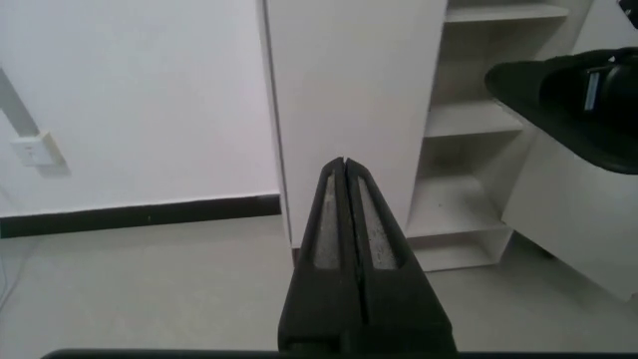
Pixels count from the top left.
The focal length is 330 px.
**Question:** Quick sanity check: the point at (299, 148) more than 800 mm out from the camera? Answer in JSON.
**Answer:** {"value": false}

**Question:** Given the point at (204, 57) and the point at (305, 87), return the one farther from the camera. Answer in JSON.
**Answer:** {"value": "point at (204, 57)"}

**Question:** Depth estimate for the point at (429, 18), please. (in millimetres) Answer in JSON.
**Answer:** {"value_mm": 418}

**Question:** So is the point at (68, 39) further from the camera than 1200 mm, would you say? Answer in JSON.
**Answer:** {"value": false}

**Question:** Depth of the point at (536, 249) from the viewer? (in millimetres) Answer in JSON.
**Answer:** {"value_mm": 784}

**Question:** If I'm looking through this camera, how far away is the point at (266, 147)? (in millimetres) Answer in JSON.
**Answer:** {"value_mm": 749}

